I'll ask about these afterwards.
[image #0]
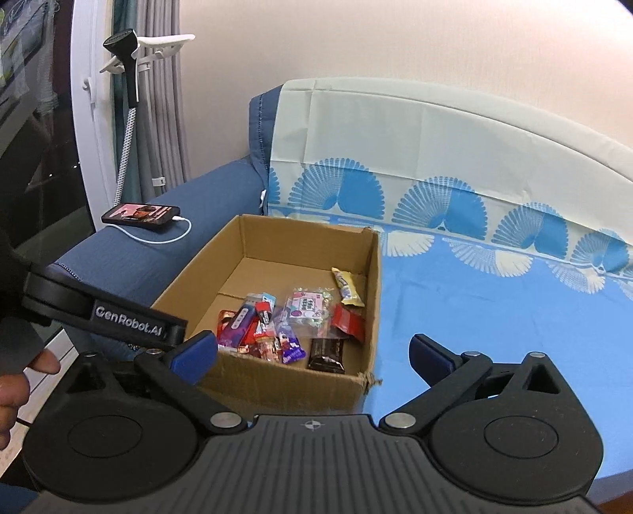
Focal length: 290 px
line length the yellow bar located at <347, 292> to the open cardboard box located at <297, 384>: 25 centimeters
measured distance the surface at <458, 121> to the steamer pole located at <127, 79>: 96 centimeters
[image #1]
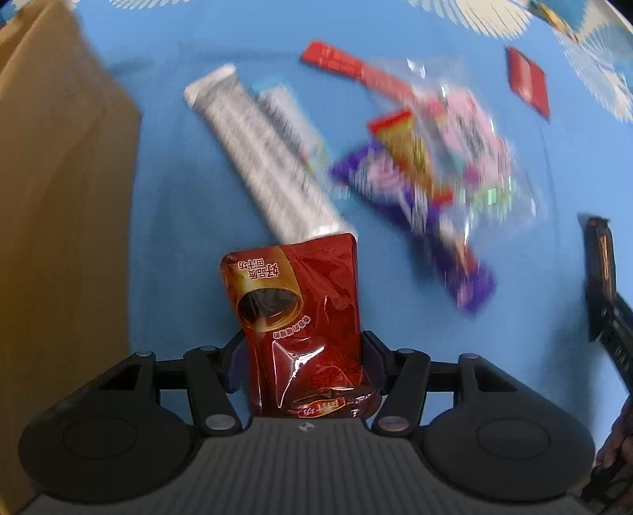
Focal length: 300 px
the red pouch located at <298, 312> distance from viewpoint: 13 centimeters
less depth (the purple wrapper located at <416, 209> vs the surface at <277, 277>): the surface at <277, 277>
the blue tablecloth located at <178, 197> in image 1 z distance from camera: 17 centimeters
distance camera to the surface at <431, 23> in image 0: 63 centimeters
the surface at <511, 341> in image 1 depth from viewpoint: 18 centimeters
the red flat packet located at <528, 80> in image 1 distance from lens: 20 centimeters
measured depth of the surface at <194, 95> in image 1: 18 centimeters
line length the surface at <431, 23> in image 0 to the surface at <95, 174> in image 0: 134 centimeters
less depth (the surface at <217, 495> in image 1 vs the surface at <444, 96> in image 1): the surface at <217, 495> in image 1
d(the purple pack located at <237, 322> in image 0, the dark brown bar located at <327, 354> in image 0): 14 centimeters
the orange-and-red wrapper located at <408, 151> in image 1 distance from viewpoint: 18 centimeters
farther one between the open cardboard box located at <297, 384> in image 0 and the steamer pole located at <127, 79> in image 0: the steamer pole
